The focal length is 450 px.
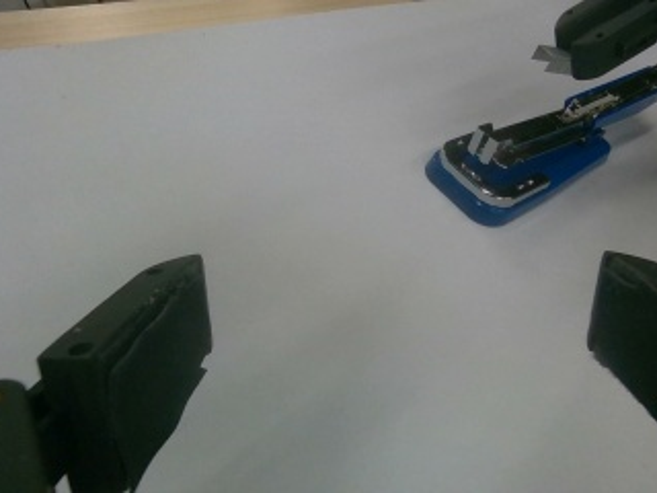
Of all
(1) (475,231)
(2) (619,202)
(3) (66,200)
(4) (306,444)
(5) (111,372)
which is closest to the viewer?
(5) (111,372)

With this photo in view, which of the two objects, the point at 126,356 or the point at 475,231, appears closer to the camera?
the point at 126,356

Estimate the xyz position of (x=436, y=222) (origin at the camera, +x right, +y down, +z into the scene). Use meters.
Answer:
(0.057, -0.012, 0.233)

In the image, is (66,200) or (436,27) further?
(436,27)

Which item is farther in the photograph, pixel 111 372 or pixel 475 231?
pixel 475 231

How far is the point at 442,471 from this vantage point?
0.504ft

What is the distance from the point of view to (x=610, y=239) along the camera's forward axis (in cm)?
24.3

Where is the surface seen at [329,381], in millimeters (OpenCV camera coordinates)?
(1, 52, 171)

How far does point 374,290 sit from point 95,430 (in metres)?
0.148

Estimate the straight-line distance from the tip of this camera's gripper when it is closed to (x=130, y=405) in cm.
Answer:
6.7

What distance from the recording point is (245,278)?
0.196m

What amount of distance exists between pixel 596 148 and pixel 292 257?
0.216 meters

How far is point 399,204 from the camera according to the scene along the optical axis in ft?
0.784

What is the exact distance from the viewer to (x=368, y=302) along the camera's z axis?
19.6cm

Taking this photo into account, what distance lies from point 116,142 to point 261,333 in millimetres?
138

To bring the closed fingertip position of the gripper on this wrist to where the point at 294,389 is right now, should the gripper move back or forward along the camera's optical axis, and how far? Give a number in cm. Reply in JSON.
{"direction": "forward", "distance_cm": 5.4}

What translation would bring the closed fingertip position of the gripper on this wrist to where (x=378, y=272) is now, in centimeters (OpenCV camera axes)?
(0.7, 0.4, 9.5)

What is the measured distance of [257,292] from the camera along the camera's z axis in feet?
0.631

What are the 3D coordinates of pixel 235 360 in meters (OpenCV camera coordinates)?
(-0.035, 0.043, 0.172)

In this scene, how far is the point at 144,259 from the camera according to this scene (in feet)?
0.644

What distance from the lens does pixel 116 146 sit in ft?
0.785

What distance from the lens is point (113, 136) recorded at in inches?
9.63

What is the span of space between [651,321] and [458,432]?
0.108 m

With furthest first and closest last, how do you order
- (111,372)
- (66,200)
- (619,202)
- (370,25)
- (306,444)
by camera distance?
1. (370,25)
2. (619,202)
3. (66,200)
4. (306,444)
5. (111,372)

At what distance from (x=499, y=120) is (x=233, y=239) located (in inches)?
8.31

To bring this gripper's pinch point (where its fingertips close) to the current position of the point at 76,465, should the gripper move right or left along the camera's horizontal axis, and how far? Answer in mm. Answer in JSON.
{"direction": "left", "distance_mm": 52}

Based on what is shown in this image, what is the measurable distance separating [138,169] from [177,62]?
0.347ft
